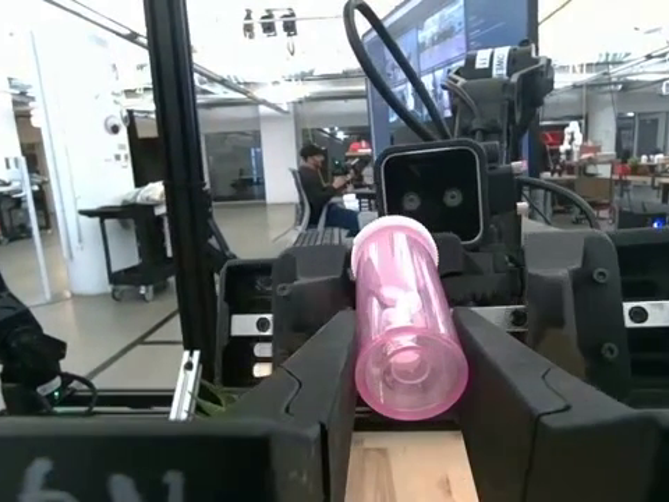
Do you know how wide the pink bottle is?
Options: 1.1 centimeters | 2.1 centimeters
2.1 centimeters
